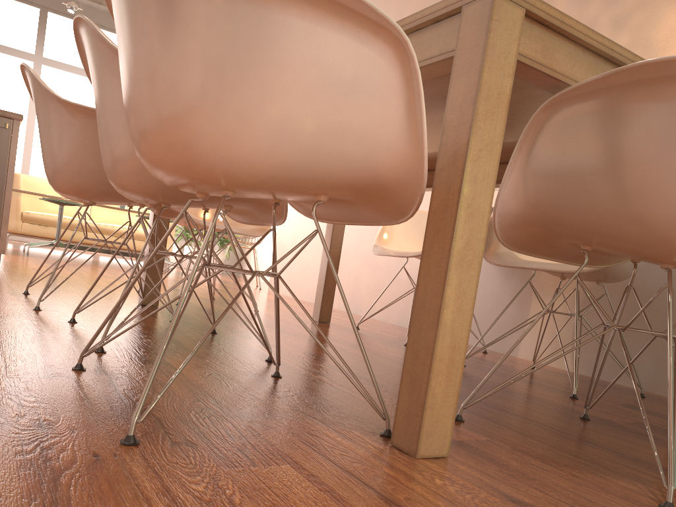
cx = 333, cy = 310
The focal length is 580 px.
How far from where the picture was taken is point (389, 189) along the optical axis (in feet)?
3.53

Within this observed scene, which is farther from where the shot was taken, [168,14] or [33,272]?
[33,272]

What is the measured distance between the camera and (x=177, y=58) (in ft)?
2.94

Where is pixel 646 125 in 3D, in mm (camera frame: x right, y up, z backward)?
(543, 320, -1012)

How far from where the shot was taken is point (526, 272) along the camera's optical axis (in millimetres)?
2989

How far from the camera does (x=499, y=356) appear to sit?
2.88 meters

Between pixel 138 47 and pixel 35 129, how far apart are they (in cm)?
806

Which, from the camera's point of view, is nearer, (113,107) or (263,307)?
(113,107)

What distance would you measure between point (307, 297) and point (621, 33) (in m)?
2.95

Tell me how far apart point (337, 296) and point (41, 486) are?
3862 mm

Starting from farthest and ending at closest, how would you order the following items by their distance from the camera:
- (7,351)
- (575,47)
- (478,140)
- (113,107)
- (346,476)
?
(113,107)
(7,351)
(575,47)
(478,140)
(346,476)

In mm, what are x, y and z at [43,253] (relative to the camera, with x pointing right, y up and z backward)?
(-3029, 595, -6090)

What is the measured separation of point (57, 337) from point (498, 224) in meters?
1.19

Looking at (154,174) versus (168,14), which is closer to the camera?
(168,14)

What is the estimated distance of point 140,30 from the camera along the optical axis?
0.94 m

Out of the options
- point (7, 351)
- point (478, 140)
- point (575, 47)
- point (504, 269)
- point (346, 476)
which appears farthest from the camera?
point (504, 269)

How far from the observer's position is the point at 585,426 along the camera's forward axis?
1507 mm

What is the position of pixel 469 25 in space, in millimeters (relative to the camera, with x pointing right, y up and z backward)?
(231, 483, -988)

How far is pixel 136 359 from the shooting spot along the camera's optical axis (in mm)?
1464

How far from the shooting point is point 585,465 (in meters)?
1.13

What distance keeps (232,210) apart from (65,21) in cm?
768

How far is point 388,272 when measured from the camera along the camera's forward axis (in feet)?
13.1

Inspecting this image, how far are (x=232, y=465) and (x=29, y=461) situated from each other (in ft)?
0.86
